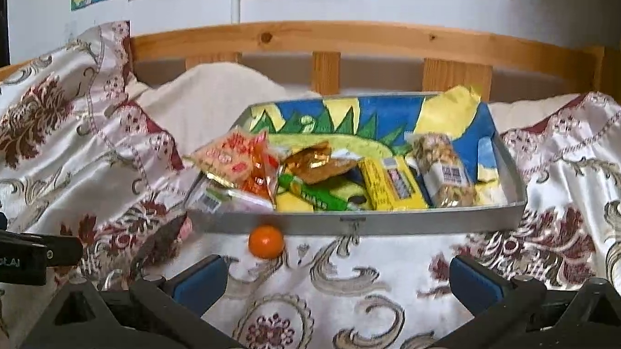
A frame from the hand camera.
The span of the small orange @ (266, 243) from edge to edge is 3.4 cm.
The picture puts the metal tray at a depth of 30.6 cm.
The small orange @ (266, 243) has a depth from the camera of 30.4 cm.
